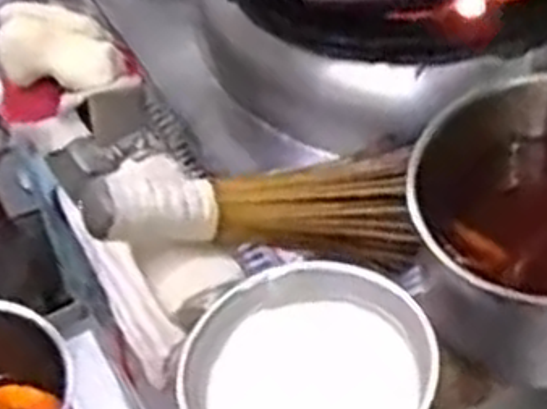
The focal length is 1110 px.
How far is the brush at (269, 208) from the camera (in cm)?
87.2
